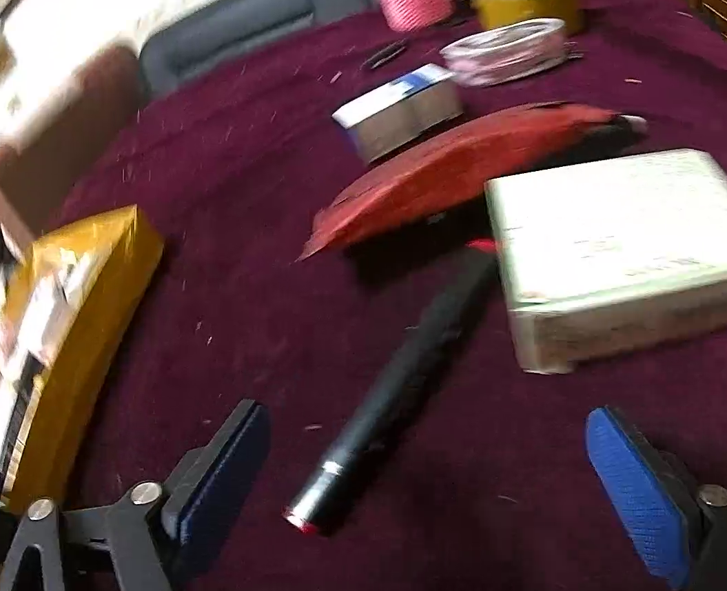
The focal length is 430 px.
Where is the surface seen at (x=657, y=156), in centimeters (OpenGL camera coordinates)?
(12.2, 6.0, -14.1)

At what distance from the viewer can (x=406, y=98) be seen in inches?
10.07

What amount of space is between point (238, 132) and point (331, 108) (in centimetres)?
11.3

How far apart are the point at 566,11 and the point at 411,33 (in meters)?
0.192

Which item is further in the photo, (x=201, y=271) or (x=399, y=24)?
(x=399, y=24)

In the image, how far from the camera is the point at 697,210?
11.8 cm

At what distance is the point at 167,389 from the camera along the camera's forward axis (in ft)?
0.726

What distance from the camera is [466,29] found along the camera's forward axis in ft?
1.282

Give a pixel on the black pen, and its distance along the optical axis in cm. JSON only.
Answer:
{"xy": [397, 389], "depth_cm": 16.0}

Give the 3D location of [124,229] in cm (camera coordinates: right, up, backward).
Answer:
(-18.0, 4.6, -27.7)

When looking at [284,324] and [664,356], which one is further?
[284,324]

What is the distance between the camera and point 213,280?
0.265m

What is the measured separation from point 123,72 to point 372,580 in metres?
2.023

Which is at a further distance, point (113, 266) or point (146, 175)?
point (146, 175)

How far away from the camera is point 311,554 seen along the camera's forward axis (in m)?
0.141

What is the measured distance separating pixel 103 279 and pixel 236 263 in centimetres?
10.2

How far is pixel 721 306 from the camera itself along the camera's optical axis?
0.112 meters

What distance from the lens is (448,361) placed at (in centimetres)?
17.1
